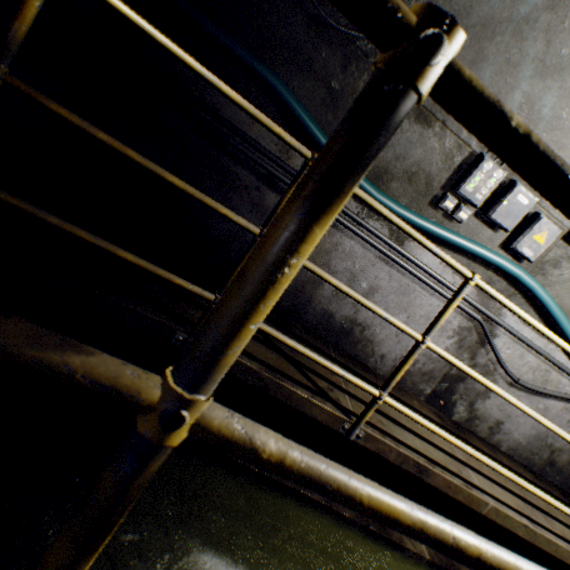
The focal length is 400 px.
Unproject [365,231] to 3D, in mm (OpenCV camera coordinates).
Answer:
(772, -508, 3708)

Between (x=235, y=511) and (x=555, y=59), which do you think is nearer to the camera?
(x=235, y=511)

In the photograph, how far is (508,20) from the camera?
283 cm

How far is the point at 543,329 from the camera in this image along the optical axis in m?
2.51

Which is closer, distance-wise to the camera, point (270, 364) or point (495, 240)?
point (270, 364)

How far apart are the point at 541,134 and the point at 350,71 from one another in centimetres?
175

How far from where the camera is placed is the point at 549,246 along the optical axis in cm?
374

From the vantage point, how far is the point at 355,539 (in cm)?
308

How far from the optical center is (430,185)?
3584 mm

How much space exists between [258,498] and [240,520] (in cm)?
18

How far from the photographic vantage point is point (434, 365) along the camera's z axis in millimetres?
4132

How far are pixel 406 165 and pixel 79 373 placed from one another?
3.54 metres

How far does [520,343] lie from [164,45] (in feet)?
13.6

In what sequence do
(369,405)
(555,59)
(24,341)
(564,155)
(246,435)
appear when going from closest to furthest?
(24,341) < (246,435) < (369,405) < (555,59) < (564,155)

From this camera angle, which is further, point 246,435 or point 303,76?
point 303,76

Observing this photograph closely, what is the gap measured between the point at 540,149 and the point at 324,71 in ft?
10.4

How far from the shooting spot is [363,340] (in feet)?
13.3

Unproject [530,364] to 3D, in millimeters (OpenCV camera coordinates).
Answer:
(2646, 846, 4149)

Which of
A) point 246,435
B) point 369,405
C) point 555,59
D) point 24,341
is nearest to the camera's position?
point 24,341

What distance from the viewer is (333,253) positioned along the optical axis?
148 inches

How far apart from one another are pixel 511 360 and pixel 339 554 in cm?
263

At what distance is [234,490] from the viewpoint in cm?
281

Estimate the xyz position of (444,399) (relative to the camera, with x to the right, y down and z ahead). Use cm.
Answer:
(173, 122, 424)
